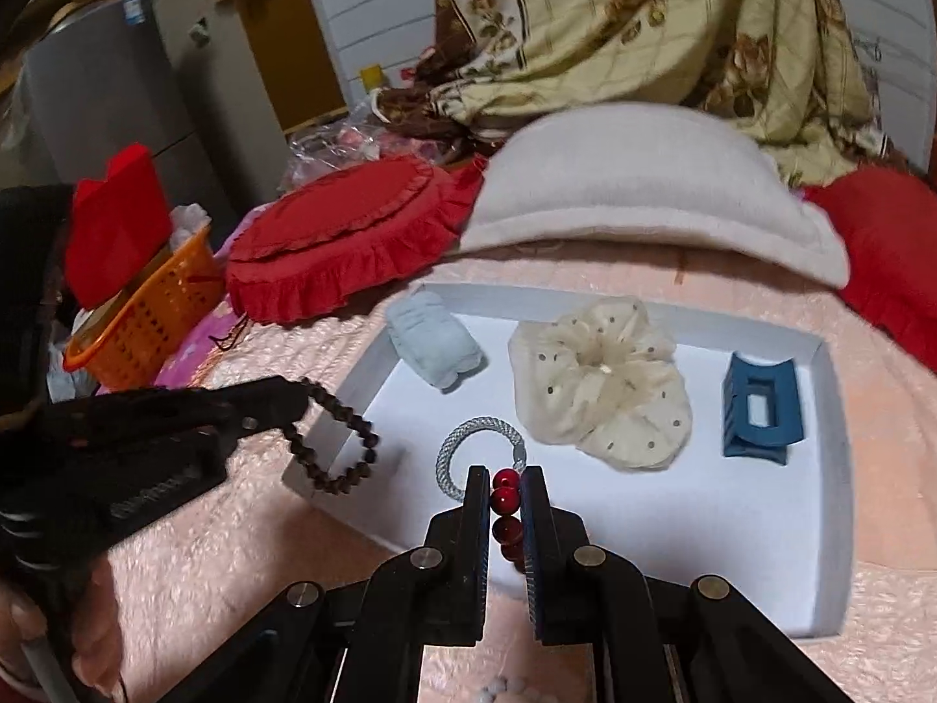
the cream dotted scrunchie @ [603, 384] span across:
10.4 centimeters
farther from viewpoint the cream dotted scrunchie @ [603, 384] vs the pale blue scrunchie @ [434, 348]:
The pale blue scrunchie
